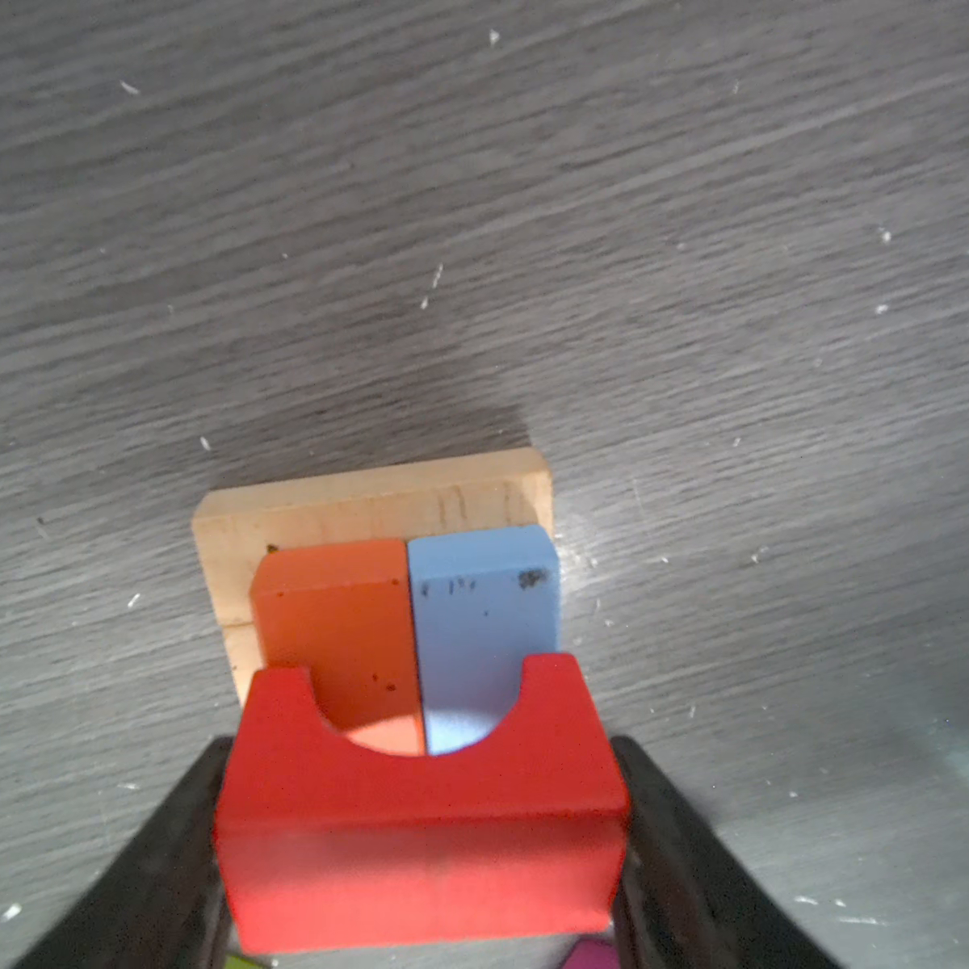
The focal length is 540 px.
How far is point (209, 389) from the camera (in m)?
0.116
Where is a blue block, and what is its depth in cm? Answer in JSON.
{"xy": [483, 576], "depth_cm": 10.3}
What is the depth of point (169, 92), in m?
0.099
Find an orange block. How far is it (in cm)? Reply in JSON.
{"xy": [327, 593], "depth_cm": 10.1}
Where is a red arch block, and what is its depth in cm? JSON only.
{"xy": [370, 849], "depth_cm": 7.7}
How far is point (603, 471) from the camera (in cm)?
12.9
